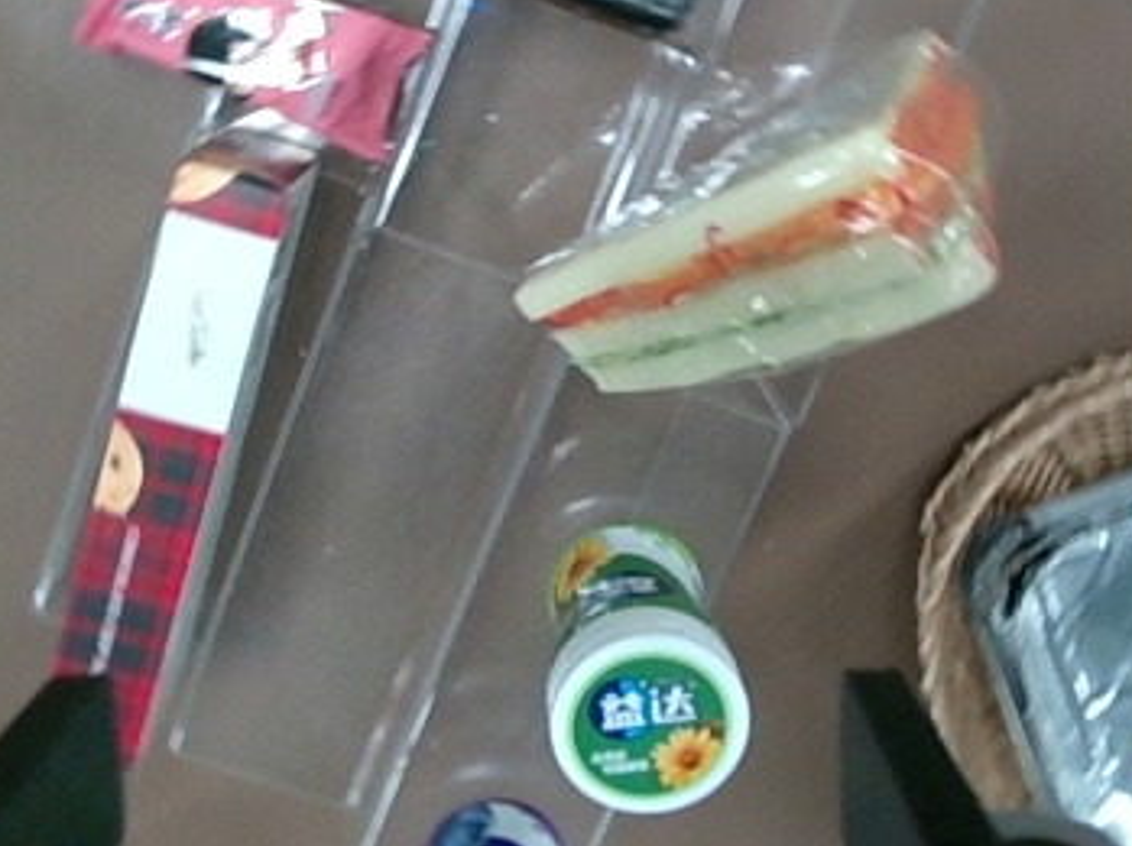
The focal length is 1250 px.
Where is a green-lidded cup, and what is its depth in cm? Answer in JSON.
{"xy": [653, 711], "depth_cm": 33.7}
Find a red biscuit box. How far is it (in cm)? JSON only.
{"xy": [167, 481], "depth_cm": 44.5}
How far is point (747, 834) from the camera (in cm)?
60.6
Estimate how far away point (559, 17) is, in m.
0.524
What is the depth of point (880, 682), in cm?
13.2
